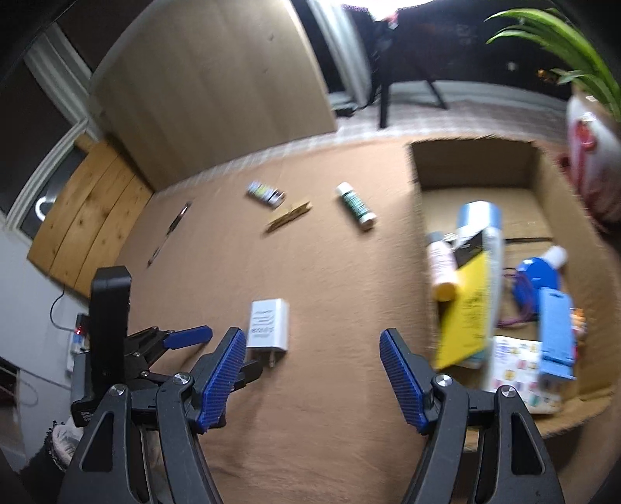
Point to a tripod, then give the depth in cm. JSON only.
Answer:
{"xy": [384, 97], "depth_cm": 29.9}

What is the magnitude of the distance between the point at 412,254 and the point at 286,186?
0.693 feet

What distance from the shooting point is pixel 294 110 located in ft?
1.18

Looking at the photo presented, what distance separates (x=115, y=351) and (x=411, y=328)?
0.736ft

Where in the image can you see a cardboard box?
(417, 217)

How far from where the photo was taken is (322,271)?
0.25 meters

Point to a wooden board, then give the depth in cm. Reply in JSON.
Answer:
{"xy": [217, 89], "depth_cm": 33.5}

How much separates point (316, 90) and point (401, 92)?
0.659 feet

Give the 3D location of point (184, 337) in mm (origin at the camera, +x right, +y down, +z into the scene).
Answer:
(-136, 73, 224)

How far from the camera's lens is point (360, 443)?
15.4 centimetres

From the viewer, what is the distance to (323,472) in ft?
0.49

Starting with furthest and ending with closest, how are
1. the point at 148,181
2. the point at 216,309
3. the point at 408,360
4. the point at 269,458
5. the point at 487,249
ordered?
the point at 148,181
the point at 216,309
the point at 269,458
the point at 487,249
the point at 408,360

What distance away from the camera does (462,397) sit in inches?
2.36

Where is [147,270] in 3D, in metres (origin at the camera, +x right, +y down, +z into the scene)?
(-0.326, 0.003, 0.395)

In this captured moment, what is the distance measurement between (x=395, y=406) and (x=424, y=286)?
10.8 centimetres

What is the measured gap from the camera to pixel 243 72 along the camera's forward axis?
0.998 ft

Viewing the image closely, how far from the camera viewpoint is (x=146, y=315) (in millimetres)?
331

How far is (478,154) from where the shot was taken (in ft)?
0.62

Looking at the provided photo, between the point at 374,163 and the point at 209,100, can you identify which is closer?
the point at 374,163

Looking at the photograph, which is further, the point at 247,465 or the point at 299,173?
the point at 299,173
